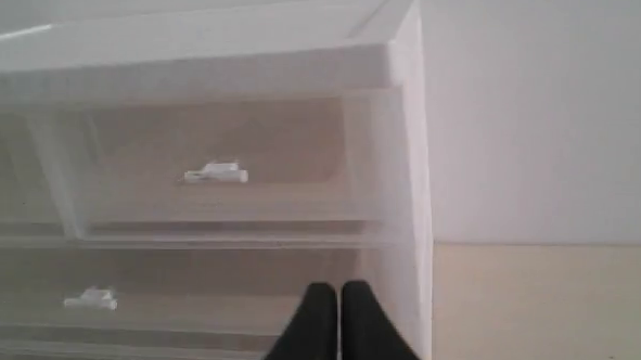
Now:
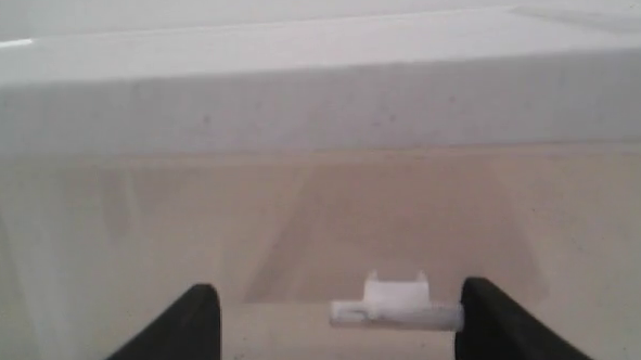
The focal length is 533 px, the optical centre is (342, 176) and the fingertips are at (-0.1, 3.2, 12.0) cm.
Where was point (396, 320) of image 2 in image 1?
[215, 178]
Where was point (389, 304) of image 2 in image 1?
[214, 171]
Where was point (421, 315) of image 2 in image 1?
[226, 175]
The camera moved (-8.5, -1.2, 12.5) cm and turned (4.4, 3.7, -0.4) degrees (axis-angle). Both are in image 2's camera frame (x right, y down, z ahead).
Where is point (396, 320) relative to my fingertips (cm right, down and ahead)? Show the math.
In image 1: (215, 178)
Lens distortion: small
With the camera's turn undone = (215, 178) rotated by (-4.4, -3.7, 0.4) degrees = (177, 218)
Shift in x = 177 − 396 = -219 px
Pixels from centre = 177 − 342 = -165 px
Depth = (focal length × move right − pixels from centre × move ahead) / shift = (533 × (-8.5) − (-165) × 12.5) / (-219) = (-4530.5 − (-2062.5)) / (-219) = -2468 / (-219) = 11.3 cm
Right of the camera = (x − centre x) × depth / focal length = (396 − 342) × 11.3 / 533 = 1.1 cm
Down from the camera = (y − centre y) × depth / focal length = (320 − 176) × 11.3 / 533 = 3.1 cm
Offset = (right, down, depth) − fingertips = (1.1, 3.1, 11.3) − (-0.1, 3.2, 12.0) = (1.2, -0.1, -0.7) cm
Between the fingers? yes
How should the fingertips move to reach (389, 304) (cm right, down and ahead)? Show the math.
In image 1: (214, 171)
Lens distortion: small
With the camera's turn undone = (214, 171) rotated by (-4.4, -3.7, 0.4) degrees = (177, 211)
Shift in x = 177 − 389 = -212 px
Pixels from centre = 177 − 342 = -165 px
Depth = (focal length × move right − pixels from centre × move ahead) / shift = (533 × (-8.5) − (-165) × 12.5) / (-212) = (-4530.5 − (-2062.5)) / (-212) = -2468 / (-212) = 11.6 cm
Right of the camera = (x − centre x) × depth / focal length = (389 − 342) × 11.6 / 533 = 1.0 cm
Down from the camera = (y − centre y) × depth / focal length = (304 − 176) × 11.6 / 533 = 2.8 cm
Offset = (right, down, depth) − fingertips = (1.0, 2.8, 11.6) − (-0.1, 3.2, 12.0) = (1.1, -0.4, -0.4) cm
Between the fingers? yes
